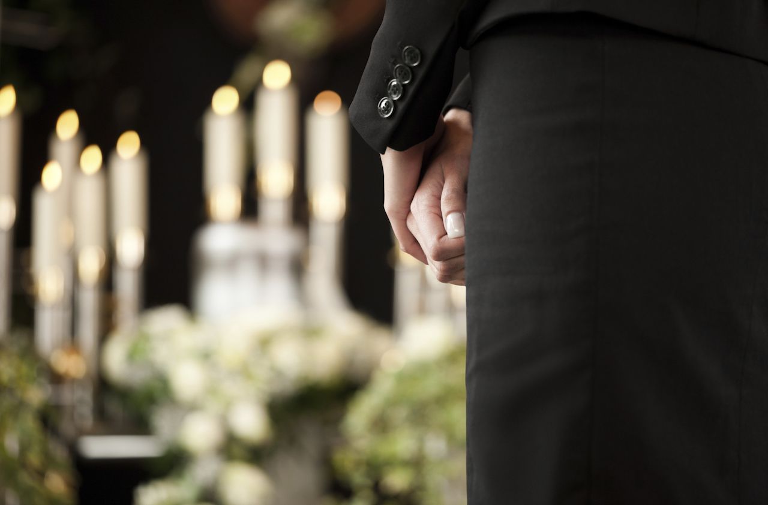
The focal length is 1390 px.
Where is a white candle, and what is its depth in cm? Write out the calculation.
Pixel: (276, 141)
Opposite edges: (273, 221), (278, 60)
Apparent span = √((278 − 273)² + (221 − 60)²) = 161 px
Physical span ≈ 24.8 cm
Depth = focal length × physical span ÷ apparent span = 1390 × 24.8 ÷ 161 = 214.1 cm
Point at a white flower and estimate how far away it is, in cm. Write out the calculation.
Pixel: (427, 337)
Opposite edges: (398, 347), (453, 329)
Apparent span = √((453 − 398)² + (347 − 329)²) = 58 px
Physical span ≈ 7.9 cm
Depth = focal length × physical span ÷ apparent span = 1390 × 7.9 ÷ 58 = 189.3 cm
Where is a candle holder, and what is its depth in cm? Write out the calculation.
Pixel: (89, 332)
Opposite edges: (84, 429), (92, 246)
Apparent span = √((92 − 84)² + (429 − 246)²) = 183 px
Physical span ≈ 28.1 cm
Depth = focal length × physical span ÷ apparent span = 1390 × 28.1 ÷ 183 = 213.4 cm
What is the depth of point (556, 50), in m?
1.130
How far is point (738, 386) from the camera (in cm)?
112.6
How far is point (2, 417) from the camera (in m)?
1.744
